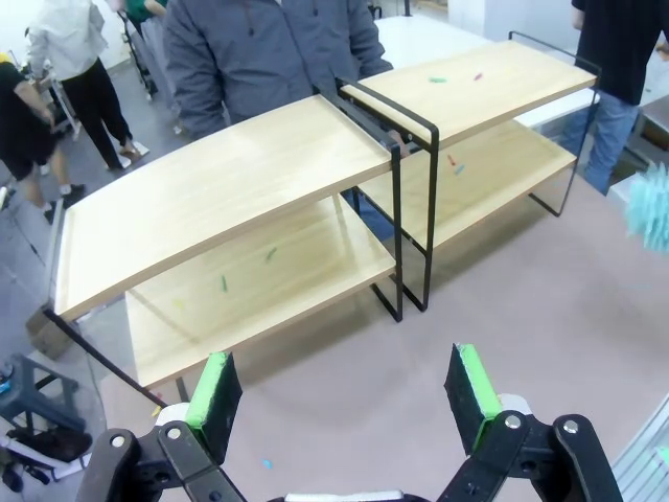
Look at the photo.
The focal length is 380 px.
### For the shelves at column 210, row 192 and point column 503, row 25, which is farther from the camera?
point column 503, row 25

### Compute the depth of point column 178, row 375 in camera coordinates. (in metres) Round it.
0.47 metres

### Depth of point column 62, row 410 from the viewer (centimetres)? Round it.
120 centimetres

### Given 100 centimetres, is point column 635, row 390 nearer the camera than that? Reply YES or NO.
YES

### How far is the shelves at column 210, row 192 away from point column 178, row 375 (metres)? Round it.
0.25 metres

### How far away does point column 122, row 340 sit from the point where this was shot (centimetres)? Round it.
146 centimetres

